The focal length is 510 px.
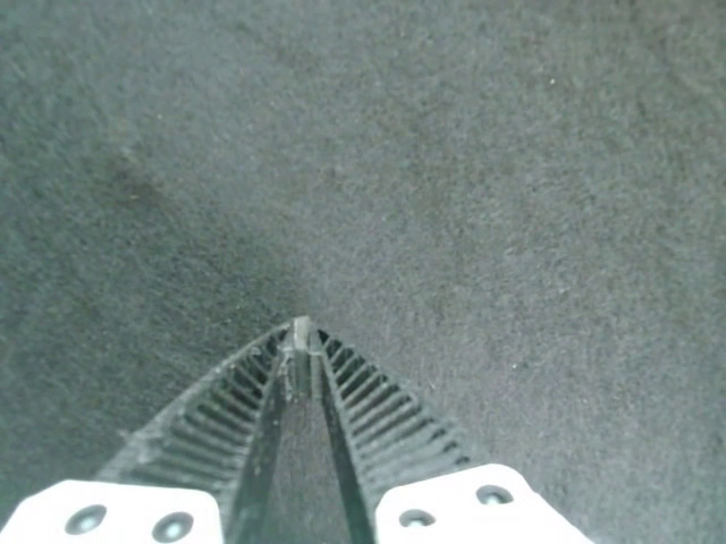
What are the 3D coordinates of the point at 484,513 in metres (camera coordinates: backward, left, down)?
(-0.075, -0.017, 0.036)

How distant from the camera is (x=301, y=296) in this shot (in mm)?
180

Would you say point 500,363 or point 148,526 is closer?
point 148,526

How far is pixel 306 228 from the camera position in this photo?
0.602 feet

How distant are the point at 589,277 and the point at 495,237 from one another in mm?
39

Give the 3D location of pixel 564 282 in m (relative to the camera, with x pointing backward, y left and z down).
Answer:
(-0.196, -0.076, 0.005)

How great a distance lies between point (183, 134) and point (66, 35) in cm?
5.0

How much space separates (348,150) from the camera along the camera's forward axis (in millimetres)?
190

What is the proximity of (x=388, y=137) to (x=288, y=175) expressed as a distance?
1.58 inches

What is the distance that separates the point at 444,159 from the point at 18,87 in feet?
0.48

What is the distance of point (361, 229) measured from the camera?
0.19m

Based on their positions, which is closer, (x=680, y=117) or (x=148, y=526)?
(x=148, y=526)

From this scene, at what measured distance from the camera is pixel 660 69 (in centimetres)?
19.5

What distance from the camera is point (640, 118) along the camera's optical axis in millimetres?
197

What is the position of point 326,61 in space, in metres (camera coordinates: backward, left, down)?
(-0.187, 0.014, -0.075)

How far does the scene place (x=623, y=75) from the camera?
0.20 m

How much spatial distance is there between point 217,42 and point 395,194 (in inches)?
3.27

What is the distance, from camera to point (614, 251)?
198 mm

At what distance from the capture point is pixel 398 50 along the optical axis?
190 millimetres

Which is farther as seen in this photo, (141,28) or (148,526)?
(141,28)

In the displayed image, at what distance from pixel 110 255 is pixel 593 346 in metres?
0.18
